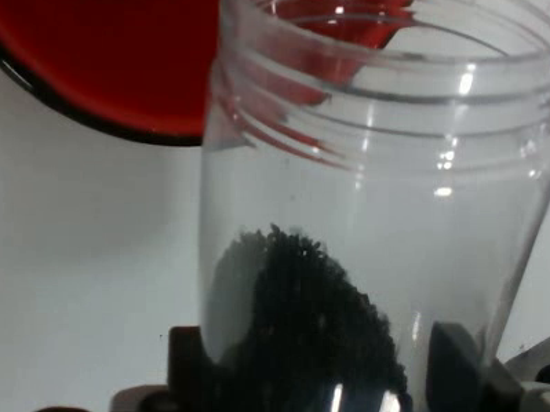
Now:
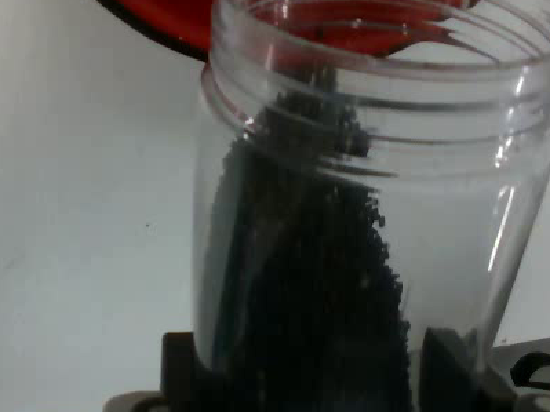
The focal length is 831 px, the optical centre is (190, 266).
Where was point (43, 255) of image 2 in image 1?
[70, 398]
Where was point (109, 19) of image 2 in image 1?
[73, 154]
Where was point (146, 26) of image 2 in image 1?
[120, 133]
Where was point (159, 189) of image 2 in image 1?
[160, 299]
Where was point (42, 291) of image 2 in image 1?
out of view
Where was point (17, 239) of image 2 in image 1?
[41, 389]
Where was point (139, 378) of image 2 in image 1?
out of view
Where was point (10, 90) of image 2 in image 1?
[0, 245]
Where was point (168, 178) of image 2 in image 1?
[166, 285]
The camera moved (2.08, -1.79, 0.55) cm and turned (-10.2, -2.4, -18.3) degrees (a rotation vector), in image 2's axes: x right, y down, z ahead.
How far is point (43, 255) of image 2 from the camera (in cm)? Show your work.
In image 1: (70, 398)
Lens distortion: small
With the camera's turn undone = (70, 398) rotated by (10.2, 2.4, 18.3) degrees = (94, 213)
Parallax in x = 94 − 43 = 51 px
Pixels from centre = 94 − 190 = -96 px
Depth = (focal length × move right − pixels from centre × move ahead) / parallax = (831 × 2.08 − (-96) × 0.55) / 51 = (1728.48 − (-52.8)) / 51 = 1781.28 / 51 = 34.9 cm
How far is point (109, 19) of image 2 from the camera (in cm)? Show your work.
In image 1: (73, 154)
Lens distortion: small
With the camera's turn undone = (73, 154) rotated by (10.2, 2.4, 18.3) degrees = (170, -26)
Parallax in x = 170 − 109 = 61 px
Pixels from centre = 170 − 190 = -20 px
Depth = (focal length × move right − pixels from centre × move ahead) / parallax = (831 × 2.08 − (-20) × 0.55) / 61 = (1728.48 − (-11)) / 61 = 1739.48 / 61 = 28.5 cm
